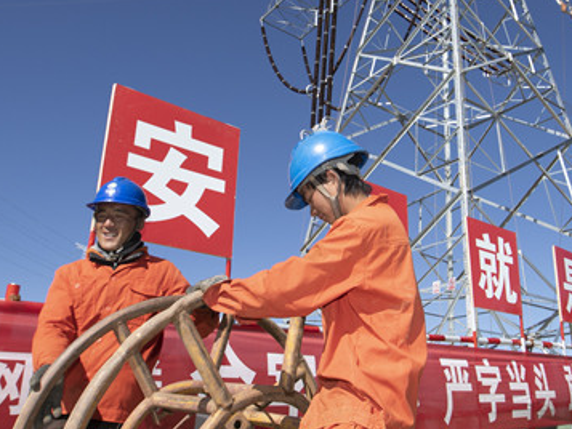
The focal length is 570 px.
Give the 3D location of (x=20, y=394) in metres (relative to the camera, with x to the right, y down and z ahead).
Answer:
(-1.73, 1.18, 4.07)

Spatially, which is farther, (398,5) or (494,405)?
(398,5)

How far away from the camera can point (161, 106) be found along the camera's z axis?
6.00 meters

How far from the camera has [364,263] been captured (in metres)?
2.12

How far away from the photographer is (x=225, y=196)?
6298 millimetres

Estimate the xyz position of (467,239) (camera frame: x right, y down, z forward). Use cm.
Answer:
(326, 44, 987)

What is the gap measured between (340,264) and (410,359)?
42 cm

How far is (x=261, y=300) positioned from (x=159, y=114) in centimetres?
430

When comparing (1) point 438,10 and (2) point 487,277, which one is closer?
(2) point 487,277

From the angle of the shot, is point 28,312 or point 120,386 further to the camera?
point 28,312

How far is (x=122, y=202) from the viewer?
327 centimetres

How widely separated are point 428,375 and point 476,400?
3.14ft

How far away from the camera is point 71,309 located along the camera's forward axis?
2945 millimetres

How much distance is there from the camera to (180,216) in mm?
5887

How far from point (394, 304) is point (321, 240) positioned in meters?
0.37

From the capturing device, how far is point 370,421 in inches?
76.1

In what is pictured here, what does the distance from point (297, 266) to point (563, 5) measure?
7.86m

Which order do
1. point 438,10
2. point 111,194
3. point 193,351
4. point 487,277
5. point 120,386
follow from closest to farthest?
point 193,351 → point 120,386 → point 111,194 → point 487,277 → point 438,10

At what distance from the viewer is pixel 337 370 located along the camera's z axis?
2.07m

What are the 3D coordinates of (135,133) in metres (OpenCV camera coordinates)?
(-1.45, -0.81, 5.76)

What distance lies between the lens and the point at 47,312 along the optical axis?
2.90 meters

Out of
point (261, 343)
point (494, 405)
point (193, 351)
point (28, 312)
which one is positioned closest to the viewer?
point (193, 351)

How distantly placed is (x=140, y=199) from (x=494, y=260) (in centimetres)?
840
